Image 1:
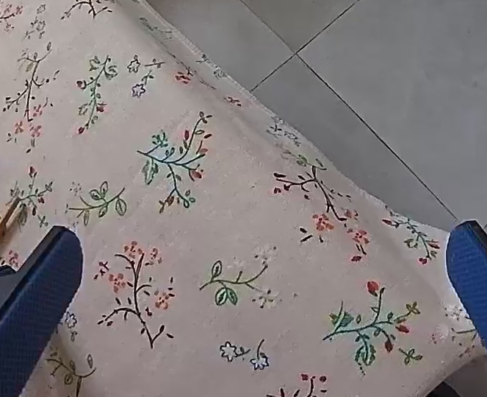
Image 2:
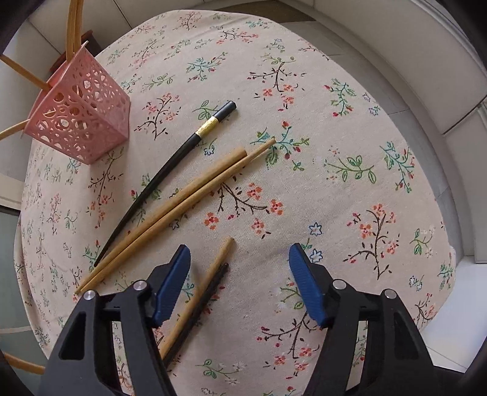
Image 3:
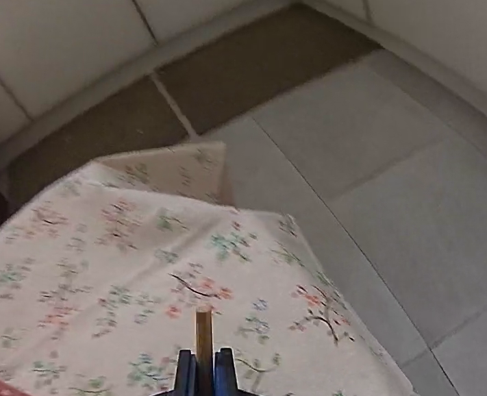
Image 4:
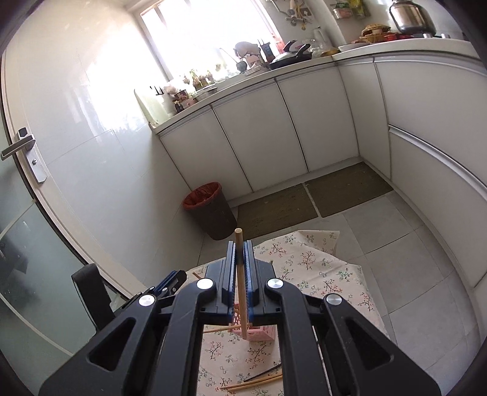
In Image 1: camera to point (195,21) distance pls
58.5 cm
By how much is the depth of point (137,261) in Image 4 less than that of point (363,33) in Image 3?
31.2 cm
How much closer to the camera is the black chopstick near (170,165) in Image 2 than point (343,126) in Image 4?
84.6 cm
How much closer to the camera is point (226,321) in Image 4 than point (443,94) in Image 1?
38.8 cm
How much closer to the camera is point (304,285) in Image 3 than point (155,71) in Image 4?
91.6 cm
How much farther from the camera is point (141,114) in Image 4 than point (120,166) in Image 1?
69.8 cm
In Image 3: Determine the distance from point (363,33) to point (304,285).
86.1 cm
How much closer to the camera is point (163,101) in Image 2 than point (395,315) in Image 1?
3.0 cm
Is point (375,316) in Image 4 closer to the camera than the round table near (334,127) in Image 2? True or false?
false
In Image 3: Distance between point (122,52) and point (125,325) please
91.4 cm
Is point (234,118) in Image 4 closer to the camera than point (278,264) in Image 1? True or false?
false
